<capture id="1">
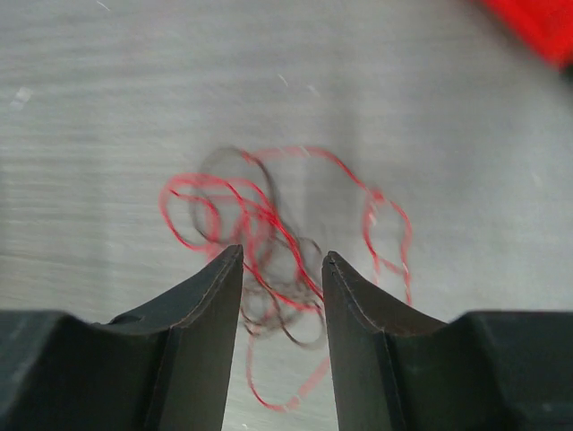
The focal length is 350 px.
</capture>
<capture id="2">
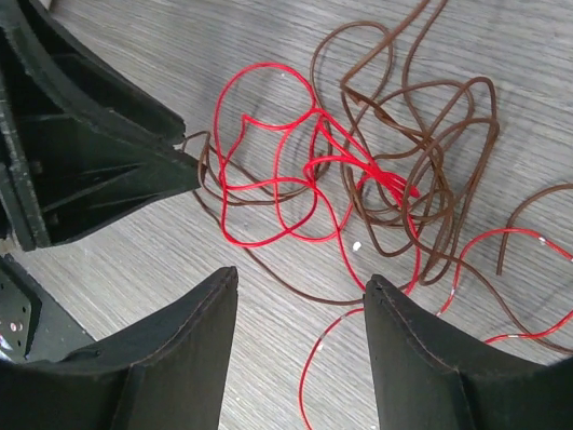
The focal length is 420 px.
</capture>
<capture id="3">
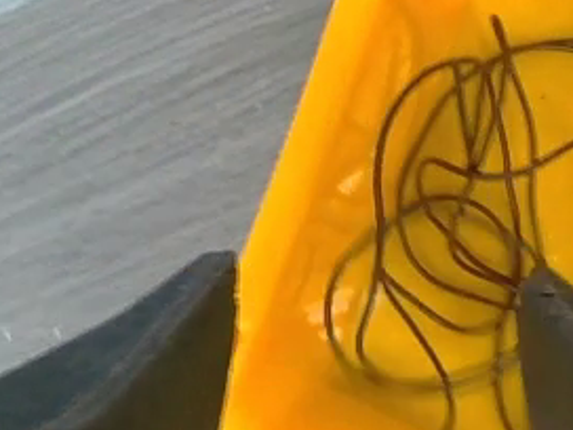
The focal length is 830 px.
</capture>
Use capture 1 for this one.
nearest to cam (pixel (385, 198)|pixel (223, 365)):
pixel (223, 365)
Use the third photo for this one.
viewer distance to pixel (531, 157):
22.9 centimetres
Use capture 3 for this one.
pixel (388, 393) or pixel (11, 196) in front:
pixel (388, 393)
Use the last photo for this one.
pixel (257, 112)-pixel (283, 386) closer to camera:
pixel (283, 386)
